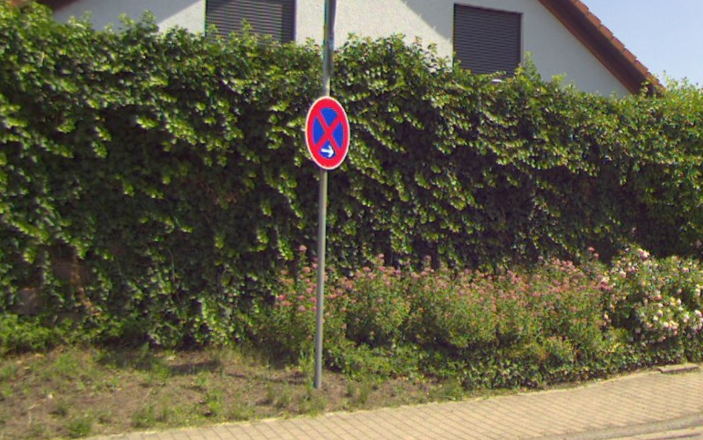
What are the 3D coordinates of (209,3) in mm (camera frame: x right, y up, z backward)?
(-2160, 3254, -14013)

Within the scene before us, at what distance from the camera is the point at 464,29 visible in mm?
15404

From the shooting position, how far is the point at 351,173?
29.4 feet

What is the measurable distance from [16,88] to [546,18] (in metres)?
10.6

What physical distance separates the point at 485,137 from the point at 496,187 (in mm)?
776

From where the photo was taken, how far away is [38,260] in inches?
318

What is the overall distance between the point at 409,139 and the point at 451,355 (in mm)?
2355

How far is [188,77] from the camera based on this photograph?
26.7 feet

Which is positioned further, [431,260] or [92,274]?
[431,260]

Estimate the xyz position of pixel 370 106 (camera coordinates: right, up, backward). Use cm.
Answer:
(22, 112, -892)

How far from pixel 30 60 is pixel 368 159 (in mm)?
3145

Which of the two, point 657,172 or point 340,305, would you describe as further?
point 657,172

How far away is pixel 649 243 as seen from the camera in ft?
34.1

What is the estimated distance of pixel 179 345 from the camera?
8412 millimetres

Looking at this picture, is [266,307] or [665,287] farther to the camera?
[665,287]

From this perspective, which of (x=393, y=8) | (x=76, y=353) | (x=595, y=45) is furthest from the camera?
(x=595, y=45)

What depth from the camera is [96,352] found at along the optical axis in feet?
26.0

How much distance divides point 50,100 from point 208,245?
185cm

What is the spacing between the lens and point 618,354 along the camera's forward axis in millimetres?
8489

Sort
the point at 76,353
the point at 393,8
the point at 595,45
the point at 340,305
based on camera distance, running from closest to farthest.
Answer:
1. the point at 76,353
2. the point at 340,305
3. the point at 393,8
4. the point at 595,45

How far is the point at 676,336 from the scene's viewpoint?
29.0ft

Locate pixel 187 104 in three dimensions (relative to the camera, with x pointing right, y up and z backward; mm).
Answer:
(-1444, 1007, -8147)

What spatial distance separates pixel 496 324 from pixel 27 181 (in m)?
4.33
